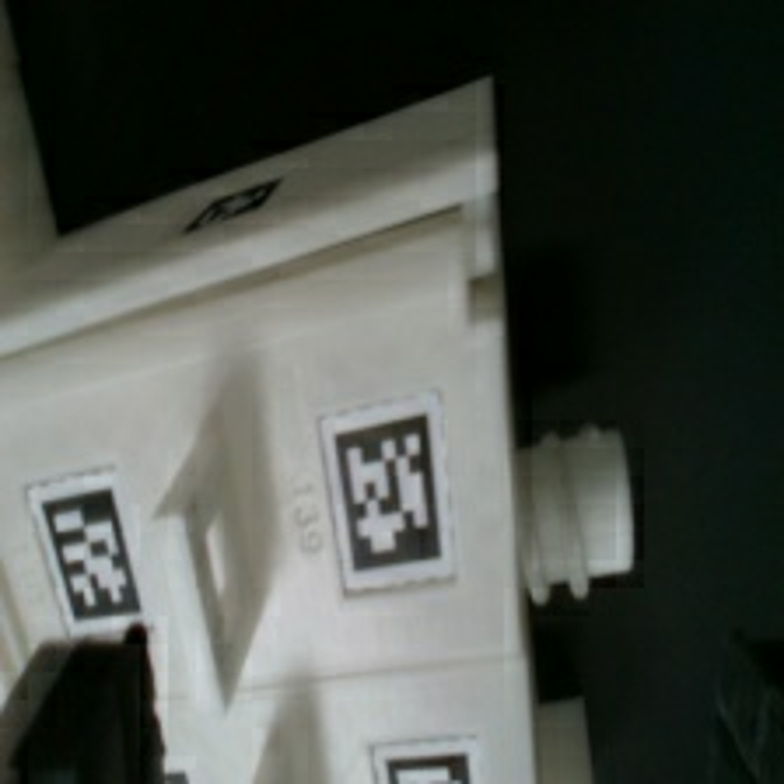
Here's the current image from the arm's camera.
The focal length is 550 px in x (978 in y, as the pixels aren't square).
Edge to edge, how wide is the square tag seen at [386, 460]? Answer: ~0.9in.
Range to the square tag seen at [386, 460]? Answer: ~4.5in.
